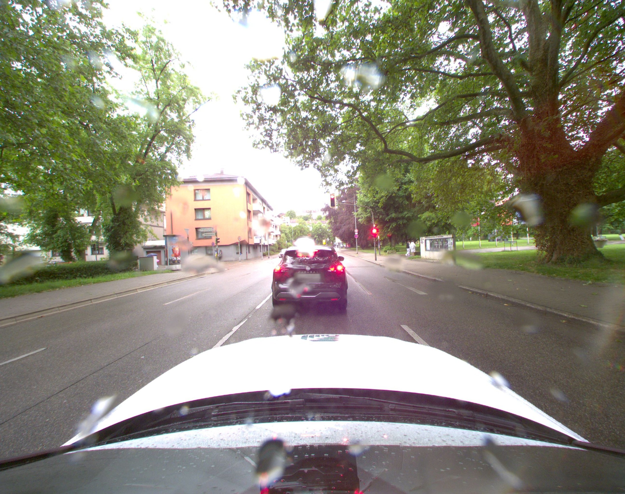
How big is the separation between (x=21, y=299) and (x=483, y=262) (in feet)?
65.0

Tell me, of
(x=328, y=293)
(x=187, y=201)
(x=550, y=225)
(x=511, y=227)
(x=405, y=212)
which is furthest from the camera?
(x=187, y=201)

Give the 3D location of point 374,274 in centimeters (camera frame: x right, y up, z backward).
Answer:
(312, -155, -1270)

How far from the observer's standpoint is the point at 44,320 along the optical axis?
6105mm

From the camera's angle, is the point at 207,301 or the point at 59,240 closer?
the point at 207,301

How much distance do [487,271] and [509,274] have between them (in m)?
1.16

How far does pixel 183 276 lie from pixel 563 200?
61.4ft

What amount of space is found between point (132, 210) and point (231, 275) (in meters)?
9.58

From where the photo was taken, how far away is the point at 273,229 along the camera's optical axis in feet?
184

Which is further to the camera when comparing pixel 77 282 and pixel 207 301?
pixel 77 282

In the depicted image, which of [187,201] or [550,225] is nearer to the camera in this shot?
[550,225]

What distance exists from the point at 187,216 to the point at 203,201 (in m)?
3.13

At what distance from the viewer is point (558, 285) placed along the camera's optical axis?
6.80 meters

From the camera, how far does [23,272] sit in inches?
461

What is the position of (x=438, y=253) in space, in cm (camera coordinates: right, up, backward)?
(922, -60, -1773)

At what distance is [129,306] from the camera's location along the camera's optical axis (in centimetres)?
715

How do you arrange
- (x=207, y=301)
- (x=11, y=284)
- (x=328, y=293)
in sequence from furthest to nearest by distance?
(x=11, y=284) > (x=207, y=301) > (x=328, y=293)

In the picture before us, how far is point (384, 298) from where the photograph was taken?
690 cm

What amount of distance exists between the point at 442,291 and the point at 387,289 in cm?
174

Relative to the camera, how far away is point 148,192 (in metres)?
14.7

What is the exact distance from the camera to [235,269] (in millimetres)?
20750

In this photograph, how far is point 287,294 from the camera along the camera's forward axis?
5233 mm

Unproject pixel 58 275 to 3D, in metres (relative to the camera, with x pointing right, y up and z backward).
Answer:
(-14.51, -1.64, -13.16)
